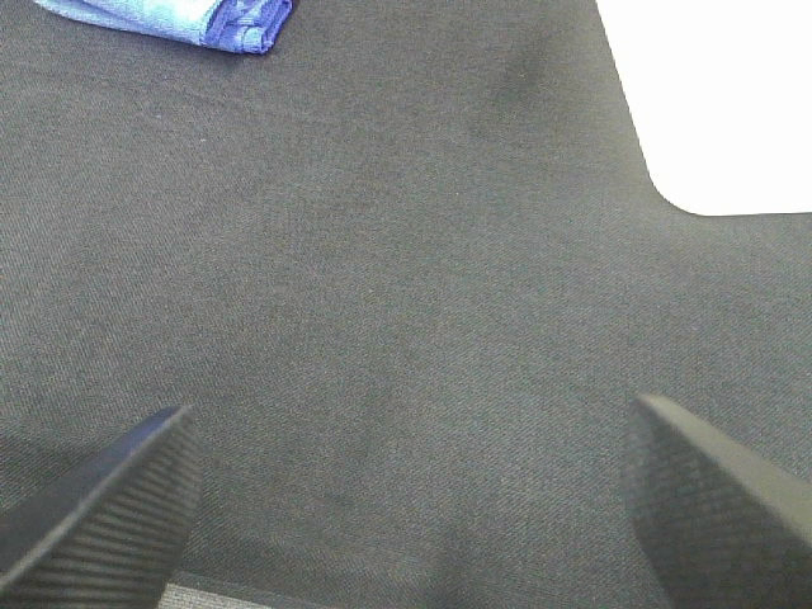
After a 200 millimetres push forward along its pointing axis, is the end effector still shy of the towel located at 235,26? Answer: Yes.
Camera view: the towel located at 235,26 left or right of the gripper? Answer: Left.
